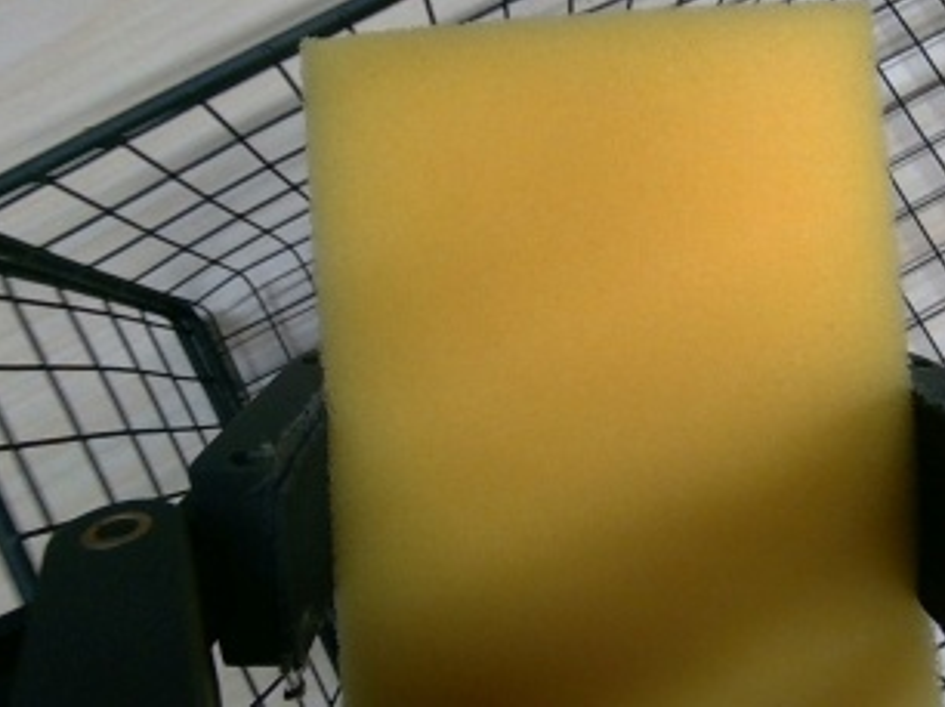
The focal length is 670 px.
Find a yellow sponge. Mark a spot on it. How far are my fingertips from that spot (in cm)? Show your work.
Where the fingertips would meet: at (604, 381), depth ≈ 11.4 cm
Yellow sponge: at (606, 260), depth ≈ 7.6 cm
Ahead = object depth - fingertip depth = 7.6 - 11.4 = -3.8 cm
Right of the fingertips ≈ -0.3 cm
Down from the fingertips ≈ -1.6 cm
Distance = √(ahead² + right² + down²) = √((-3.8)² + (-0.3)² + (-1.6)²) = 4.1 cm
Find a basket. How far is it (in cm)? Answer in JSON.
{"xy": [103, 291], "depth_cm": 13.6}
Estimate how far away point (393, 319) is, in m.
0.07
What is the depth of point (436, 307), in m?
0.07
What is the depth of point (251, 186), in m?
0.17
